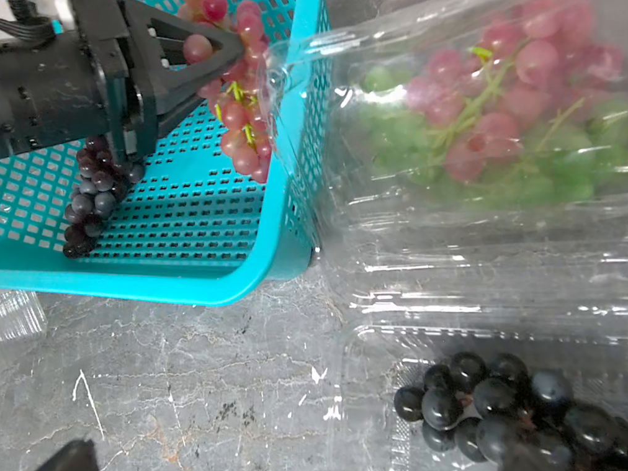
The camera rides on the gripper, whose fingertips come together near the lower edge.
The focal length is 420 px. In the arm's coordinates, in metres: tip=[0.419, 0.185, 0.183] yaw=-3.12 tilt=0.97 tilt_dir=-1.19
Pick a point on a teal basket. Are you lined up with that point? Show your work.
Teal basket: pixel (204, 232)
Where the gripper would land if lowered vertically: (438, 441)
Error right in the image ≈ -0.174 m
Error up in the image ≈ 0.143 m
Image right, in the arm's axes = (cos(yaw), sin(yaw)) = (cos(-3.12), sin(-3.12)) = (-1.000, -0.022)
Image up, in the arm's axes = (-sin(yaw), cos(yaw)) = (0.022, -1.000)
Move = error right × image right + error up × image up = -0.174 × (-1.000, -0.022) + 0.143 × (0.022, -1.000) = (0.177, -0.139) m
New position = tip + move = (0.419, 0.185) + (0.177, -0.139) = (0.596, 0.046) m
Length of the move = √(0.177² + (-0.139)²) = 0.225 m
Lined up (within 0.02 m)? 0.225 ≥ 0.02, so no
